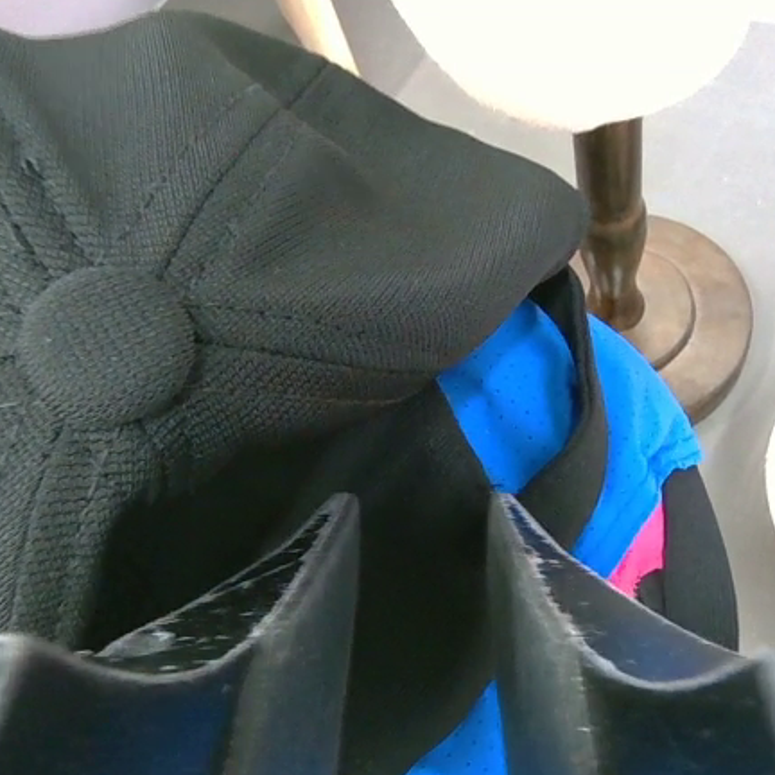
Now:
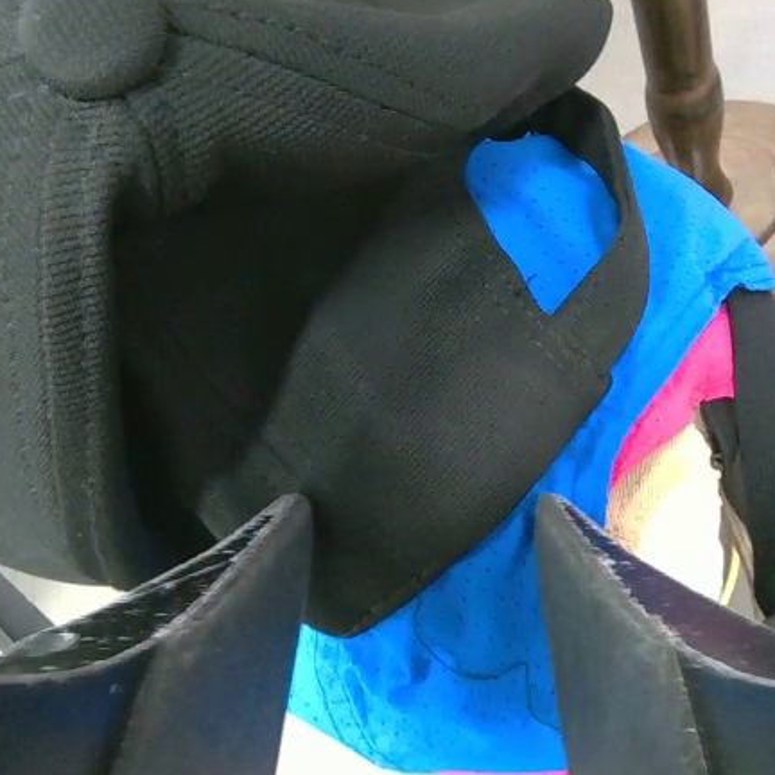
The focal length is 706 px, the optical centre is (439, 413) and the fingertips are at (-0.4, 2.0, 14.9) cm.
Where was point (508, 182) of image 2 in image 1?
[476, 371]
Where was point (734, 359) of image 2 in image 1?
[665, 534]
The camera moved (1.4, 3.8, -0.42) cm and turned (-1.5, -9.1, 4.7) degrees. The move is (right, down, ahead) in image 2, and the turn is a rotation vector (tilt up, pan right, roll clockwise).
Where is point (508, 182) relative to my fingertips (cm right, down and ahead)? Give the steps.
Same point in image 1: (476, 371)
Lens distortion: small
Without the rotation = (476, 371) rotated by (1.5, 9.1, -4.7) degrees = (586, 344)
Shift in y = 344 - 182 = 162 px
Pixels from centre = 344 - 413 = -69 px
Depth = (focal length × move down - pixels from centre × move ahead) / shift = (706 × 3.8 - (-69) × (-0.42)) / 162 = (2682.8 - 28.98) / 162 = 2653.82 / 162 = 16.4 cm
Right of the camera = (x - centre x) × depth / focal length = (508 - 439) × 16.4 / 706 = 1.6 cm
Down from the camera = (y - centre y) × depth / focal length = (182 - 413) × 16.4 / 706 = -5.4 cm
Offset = (right, down, depth) - fingertips = (1.6, -5.4, 16.4) - (-0.4, 2.0, 14.9) = (2.0, -7.4, 1.5) cm
Is that point where the fingertips would close? no
